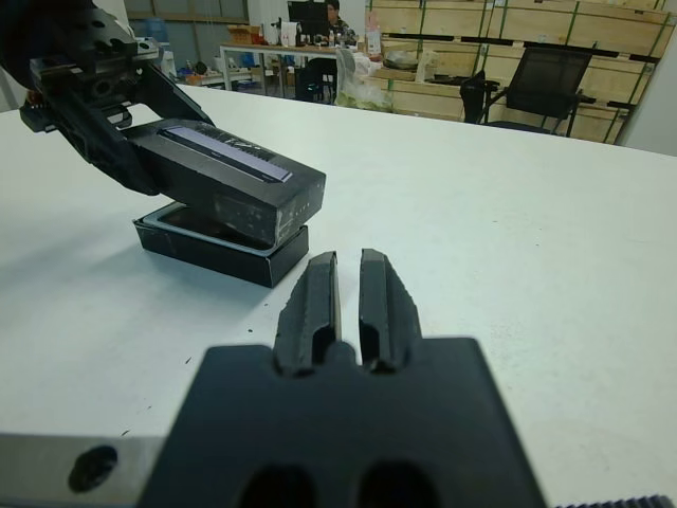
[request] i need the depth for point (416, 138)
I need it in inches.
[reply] I'd say 19.6 inches.
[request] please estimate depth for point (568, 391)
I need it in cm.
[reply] Its depth is about 14.4 centimeters.
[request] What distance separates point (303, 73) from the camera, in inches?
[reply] Point (303, 73) sits about 137.0 inches away.
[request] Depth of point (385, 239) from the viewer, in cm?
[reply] 24.6 centimeters or so.
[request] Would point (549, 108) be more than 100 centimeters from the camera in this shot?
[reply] yes
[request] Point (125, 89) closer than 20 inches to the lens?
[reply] yes
